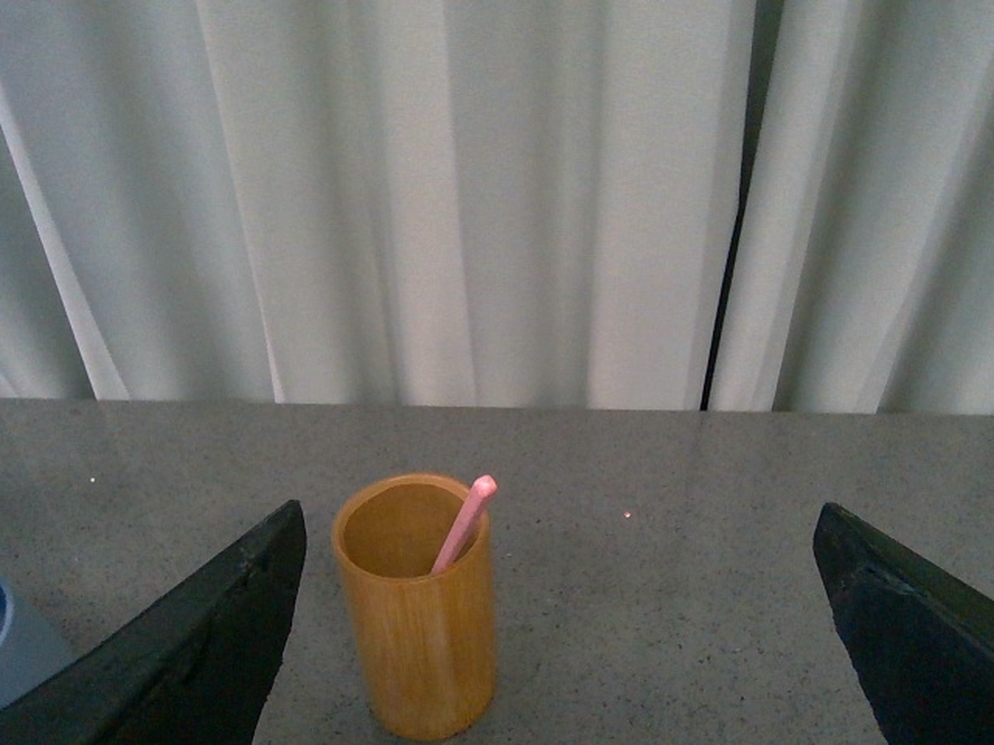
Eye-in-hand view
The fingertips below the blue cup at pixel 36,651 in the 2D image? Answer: no
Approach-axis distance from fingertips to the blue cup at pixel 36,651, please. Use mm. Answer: 123
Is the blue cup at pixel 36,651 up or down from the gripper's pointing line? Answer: down
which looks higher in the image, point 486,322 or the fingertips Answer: point 486,322
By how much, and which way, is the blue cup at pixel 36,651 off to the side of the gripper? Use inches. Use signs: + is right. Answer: -9.5
